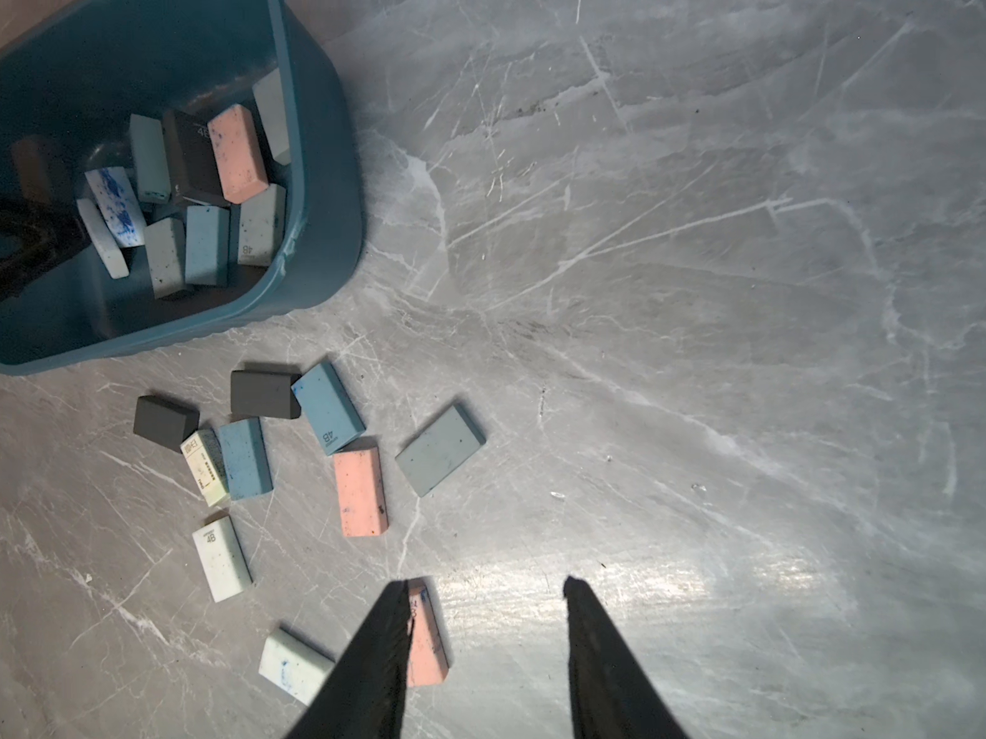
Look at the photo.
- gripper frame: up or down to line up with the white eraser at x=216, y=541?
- Shift down.
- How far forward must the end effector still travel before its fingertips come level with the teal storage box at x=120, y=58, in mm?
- 218 millimeters or so.
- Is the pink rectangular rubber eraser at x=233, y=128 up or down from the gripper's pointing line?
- It's up in the gripper's frame.
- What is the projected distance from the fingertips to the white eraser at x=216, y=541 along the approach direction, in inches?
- Around 5.0 inches forward.
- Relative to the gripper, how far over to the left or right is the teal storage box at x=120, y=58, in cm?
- Approximately 20.9 centimeters to the left.
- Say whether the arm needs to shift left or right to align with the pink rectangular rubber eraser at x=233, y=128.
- I'm going with left.
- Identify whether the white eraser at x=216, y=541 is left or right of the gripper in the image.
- Left, no doubt.
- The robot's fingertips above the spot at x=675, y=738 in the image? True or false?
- True.
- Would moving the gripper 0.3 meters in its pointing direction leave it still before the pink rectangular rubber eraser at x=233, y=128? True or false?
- false
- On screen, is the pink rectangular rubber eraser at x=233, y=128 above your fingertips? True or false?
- True.
